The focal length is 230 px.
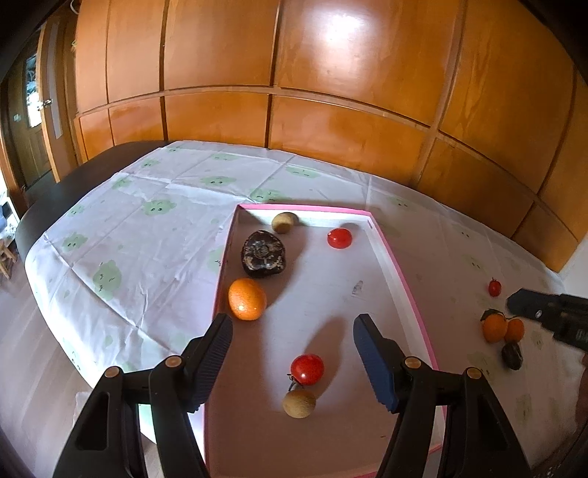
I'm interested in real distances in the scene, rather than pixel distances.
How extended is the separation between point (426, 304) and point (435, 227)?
0.675 ft

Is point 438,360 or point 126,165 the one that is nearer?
point 438,360

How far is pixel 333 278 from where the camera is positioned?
25.3 centimetres

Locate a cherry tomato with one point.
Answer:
[494, 288]

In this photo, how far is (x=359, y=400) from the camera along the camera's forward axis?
16.0 cm

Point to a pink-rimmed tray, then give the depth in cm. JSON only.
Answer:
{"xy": [401, 282], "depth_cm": 22.6}

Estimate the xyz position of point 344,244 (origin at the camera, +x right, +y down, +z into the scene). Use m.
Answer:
(0.066, -0.014, 0.279)

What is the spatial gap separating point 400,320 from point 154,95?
87.7 centimetres

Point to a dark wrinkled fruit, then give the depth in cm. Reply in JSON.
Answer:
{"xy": [263, 254], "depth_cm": 23.2}

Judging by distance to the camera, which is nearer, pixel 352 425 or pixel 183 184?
pixel 352 425

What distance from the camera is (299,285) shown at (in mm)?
242

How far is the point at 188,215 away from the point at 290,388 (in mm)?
275

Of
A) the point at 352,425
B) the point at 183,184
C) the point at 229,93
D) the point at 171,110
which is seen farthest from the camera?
the point at 171,110

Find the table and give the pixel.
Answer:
[55,199]

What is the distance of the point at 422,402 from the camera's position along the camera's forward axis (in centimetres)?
5.0

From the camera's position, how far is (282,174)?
0.423 m

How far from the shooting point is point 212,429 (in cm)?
12.9

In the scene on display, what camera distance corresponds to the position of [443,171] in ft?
1.414

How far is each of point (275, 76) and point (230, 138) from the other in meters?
0.220

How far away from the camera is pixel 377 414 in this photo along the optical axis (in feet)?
0.494

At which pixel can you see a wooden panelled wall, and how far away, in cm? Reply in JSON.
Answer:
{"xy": [294, 74], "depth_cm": 39.6}

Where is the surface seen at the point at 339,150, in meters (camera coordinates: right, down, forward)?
(0.114, -0.256, 0.497)
